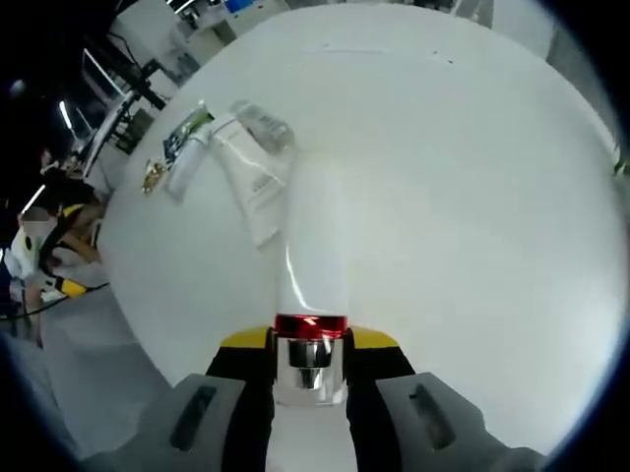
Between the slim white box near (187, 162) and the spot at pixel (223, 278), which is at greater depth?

the slim white box near (187, 162)

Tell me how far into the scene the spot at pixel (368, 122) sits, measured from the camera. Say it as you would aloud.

one hundred ninety-one millimetres

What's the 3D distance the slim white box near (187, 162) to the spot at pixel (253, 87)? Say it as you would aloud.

one hundred seventy-eight millimetres

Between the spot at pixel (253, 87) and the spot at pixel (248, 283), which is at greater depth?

the spot at pixel (253, 87)

